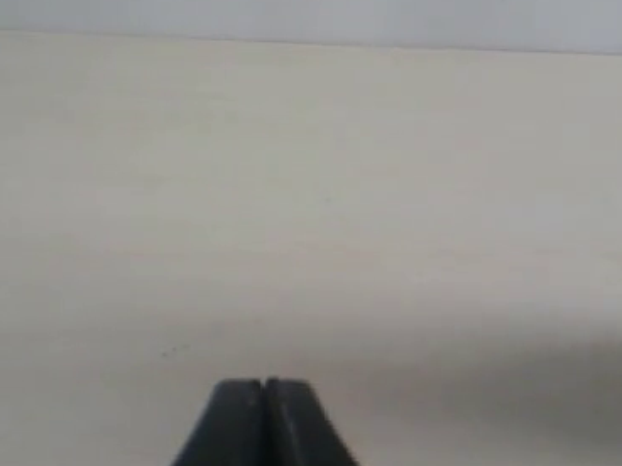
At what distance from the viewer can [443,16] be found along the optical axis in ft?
2.196

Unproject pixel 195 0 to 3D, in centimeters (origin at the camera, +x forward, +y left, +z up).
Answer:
(64.2, 9.0, 18.1)

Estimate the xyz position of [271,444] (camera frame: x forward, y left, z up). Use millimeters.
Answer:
(97, 5, -25)

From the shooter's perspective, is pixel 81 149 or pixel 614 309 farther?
pixel 81 149

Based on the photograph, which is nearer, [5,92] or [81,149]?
[81,149]

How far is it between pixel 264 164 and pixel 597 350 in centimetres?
22.0

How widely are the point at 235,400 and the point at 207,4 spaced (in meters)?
0.577

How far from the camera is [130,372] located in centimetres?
36.3

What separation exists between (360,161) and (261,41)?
190mm

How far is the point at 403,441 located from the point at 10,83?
15.15 inches

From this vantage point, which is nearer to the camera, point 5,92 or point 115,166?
point 115,166

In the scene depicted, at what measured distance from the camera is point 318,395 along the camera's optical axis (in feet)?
1.187

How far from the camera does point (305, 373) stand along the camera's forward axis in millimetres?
372

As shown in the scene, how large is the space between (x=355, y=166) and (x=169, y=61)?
19.0 cm

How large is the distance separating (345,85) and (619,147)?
192 millimetres

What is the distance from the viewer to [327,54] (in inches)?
25.85

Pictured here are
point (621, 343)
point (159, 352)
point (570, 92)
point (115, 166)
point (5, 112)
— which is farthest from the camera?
point (570, 92)

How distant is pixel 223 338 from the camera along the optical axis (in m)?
0.385

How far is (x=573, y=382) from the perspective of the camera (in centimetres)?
38.5

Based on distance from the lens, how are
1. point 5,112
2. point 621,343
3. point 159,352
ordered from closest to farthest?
point 159,352 < point 621,343 < point 5,112

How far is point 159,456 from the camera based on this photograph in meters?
0.328

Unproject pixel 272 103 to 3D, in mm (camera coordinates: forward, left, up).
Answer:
(582, 27, 91)

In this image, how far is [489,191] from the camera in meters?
0.513
